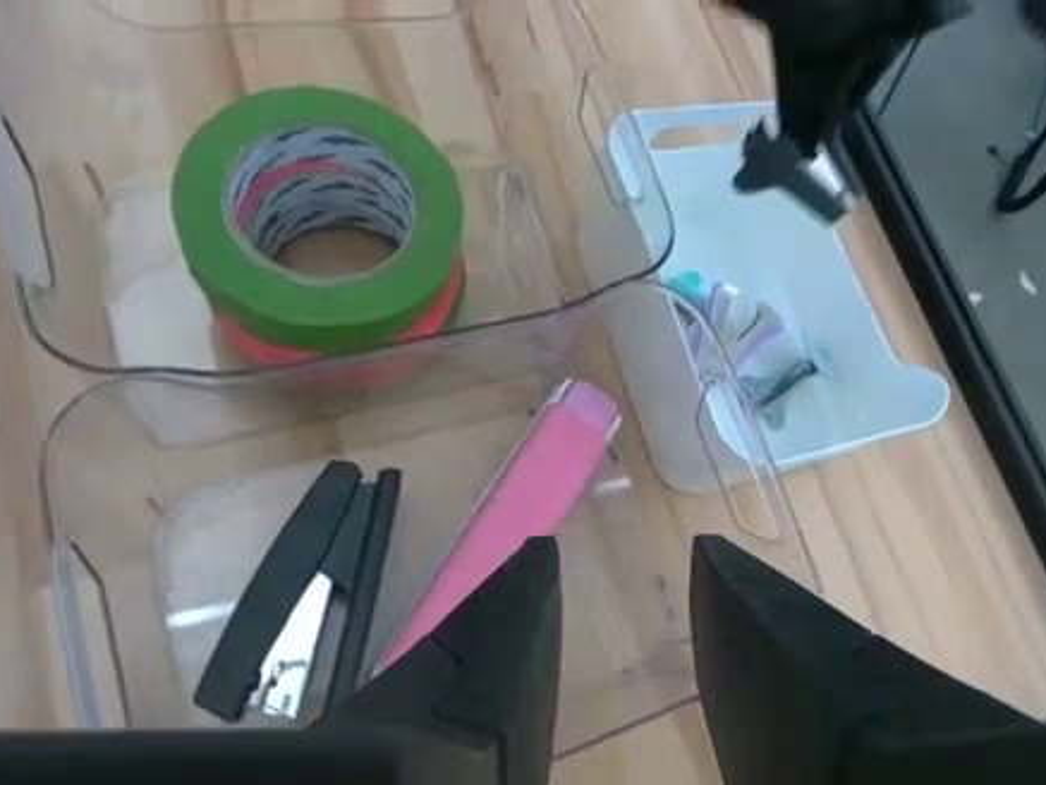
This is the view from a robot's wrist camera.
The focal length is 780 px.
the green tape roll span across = 0.12 meters
